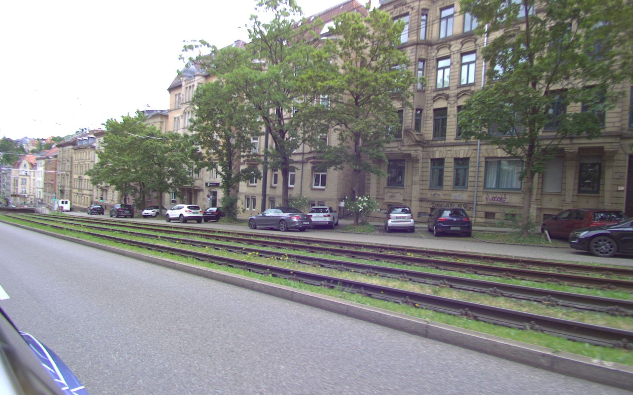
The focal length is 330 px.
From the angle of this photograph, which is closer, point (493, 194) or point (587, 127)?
point (587, 127)

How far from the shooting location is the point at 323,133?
78.4 ft

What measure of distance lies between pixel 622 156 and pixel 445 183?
1113cm

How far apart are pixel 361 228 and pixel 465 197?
763cm

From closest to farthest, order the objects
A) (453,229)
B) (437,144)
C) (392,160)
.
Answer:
(453,229) → (437,144) → (392,160)

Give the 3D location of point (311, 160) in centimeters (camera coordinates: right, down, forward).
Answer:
(2, -311, 2944)

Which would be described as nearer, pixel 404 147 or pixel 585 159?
pixel 585 159

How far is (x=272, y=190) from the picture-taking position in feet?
111

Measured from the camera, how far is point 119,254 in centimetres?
932

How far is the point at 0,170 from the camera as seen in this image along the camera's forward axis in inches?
1598

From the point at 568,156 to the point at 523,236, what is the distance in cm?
693

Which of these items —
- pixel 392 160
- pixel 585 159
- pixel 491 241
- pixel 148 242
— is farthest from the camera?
pixel 392 160

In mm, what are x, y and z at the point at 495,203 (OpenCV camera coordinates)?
(11266, 442, 20161)

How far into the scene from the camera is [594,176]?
20592mm

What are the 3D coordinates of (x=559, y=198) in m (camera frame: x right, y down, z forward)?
(13.72, 0.14, 18.22)

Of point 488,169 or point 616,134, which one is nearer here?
point 616,134

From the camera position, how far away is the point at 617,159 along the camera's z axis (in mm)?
16533

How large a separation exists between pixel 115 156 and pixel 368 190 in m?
31.7

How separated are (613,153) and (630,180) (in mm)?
1587

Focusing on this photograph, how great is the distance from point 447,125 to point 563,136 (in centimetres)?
1238

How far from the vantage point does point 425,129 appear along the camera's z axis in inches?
914

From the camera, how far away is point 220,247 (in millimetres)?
10559

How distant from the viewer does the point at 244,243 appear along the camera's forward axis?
1220 cm
